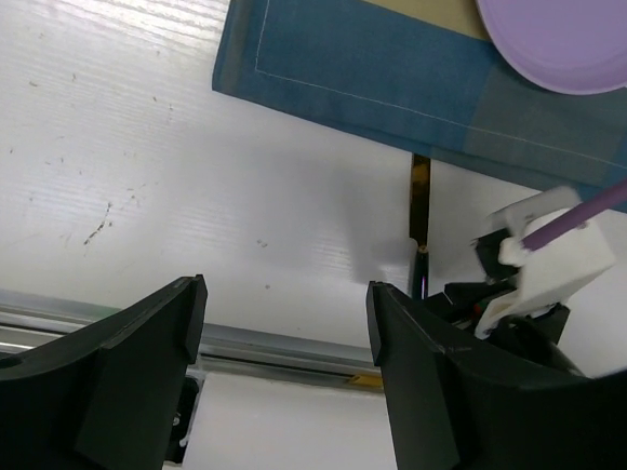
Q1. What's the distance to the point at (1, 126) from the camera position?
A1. about 27.6 cm

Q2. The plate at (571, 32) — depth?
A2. about 31.5 cm

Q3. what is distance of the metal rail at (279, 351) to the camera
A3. about 38.5 cm

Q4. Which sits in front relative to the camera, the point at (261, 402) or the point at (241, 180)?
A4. the point at (241, 180)

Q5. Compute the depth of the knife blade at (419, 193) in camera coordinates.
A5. about 34.6 cm

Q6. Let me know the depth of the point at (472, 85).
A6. about 31.9 cm

